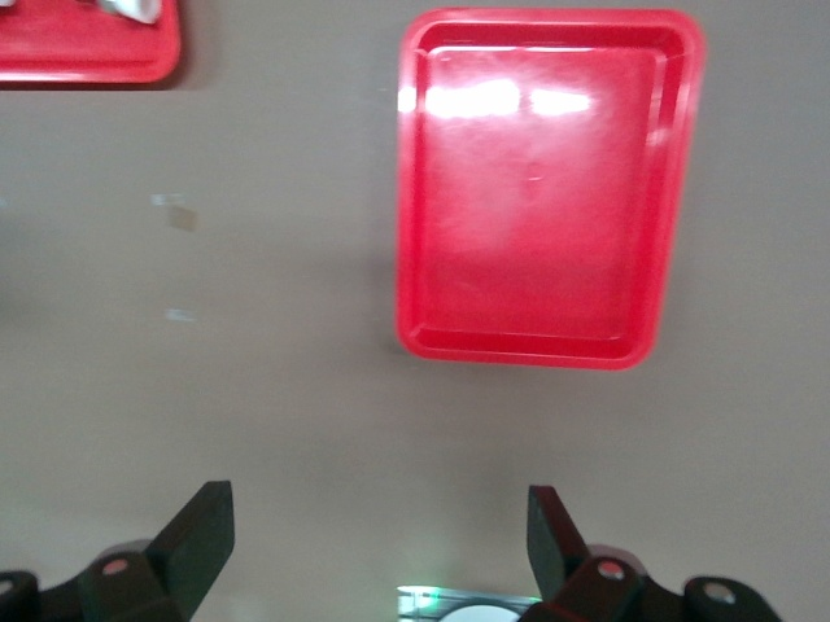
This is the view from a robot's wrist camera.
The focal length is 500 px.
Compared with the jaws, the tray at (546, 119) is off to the right.
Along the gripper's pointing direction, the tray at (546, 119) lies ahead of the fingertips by 34.2 cm.
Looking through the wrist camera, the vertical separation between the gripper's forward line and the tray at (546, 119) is 20.7 cm up.
